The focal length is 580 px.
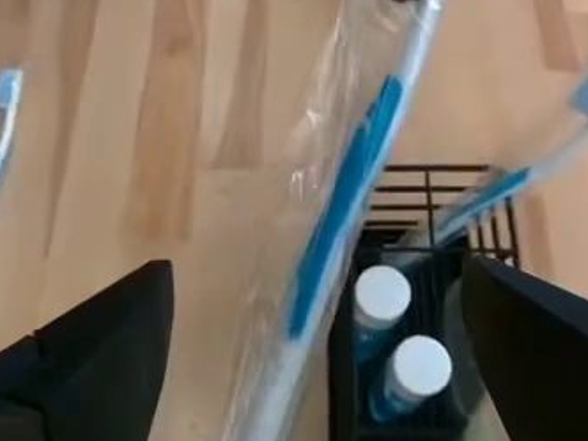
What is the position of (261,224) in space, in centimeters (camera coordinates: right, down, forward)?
(-2.1, 0.2, 36.4)

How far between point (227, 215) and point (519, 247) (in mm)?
180

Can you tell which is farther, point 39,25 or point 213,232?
point 39,25

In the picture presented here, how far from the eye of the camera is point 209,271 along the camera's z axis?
1.155ft

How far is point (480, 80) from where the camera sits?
400 millimetres

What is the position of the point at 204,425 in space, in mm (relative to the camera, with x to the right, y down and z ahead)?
(-49, 111, 320)

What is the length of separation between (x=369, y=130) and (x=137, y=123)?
11.71 inches

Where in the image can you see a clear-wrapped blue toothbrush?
(335, 222)

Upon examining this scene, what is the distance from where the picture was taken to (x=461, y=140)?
15.08 inches

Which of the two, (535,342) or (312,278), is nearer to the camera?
(535,342)

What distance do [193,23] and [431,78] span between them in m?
0.177

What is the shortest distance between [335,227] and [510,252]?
0.254m

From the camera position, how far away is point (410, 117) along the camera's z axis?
0.390 meters

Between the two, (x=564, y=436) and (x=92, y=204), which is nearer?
(x=564, y=436)

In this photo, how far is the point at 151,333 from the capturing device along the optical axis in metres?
0.091

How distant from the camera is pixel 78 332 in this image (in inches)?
2.93

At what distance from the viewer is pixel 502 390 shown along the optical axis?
0.314 ft

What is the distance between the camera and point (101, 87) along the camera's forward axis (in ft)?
1.312
